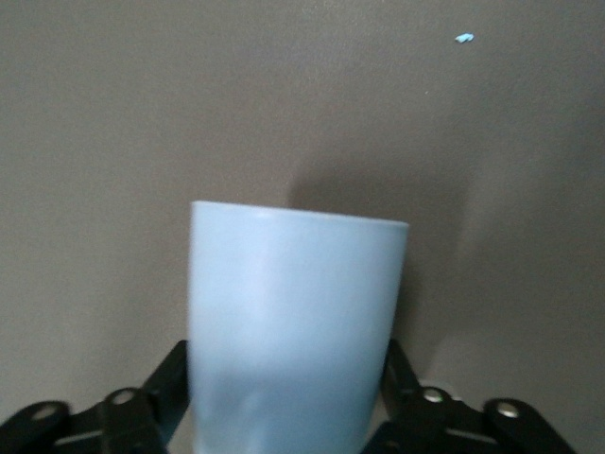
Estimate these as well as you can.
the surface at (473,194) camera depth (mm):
171
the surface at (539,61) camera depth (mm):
161
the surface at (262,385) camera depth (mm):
100
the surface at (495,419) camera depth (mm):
97
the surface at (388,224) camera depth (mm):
102
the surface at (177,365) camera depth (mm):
133
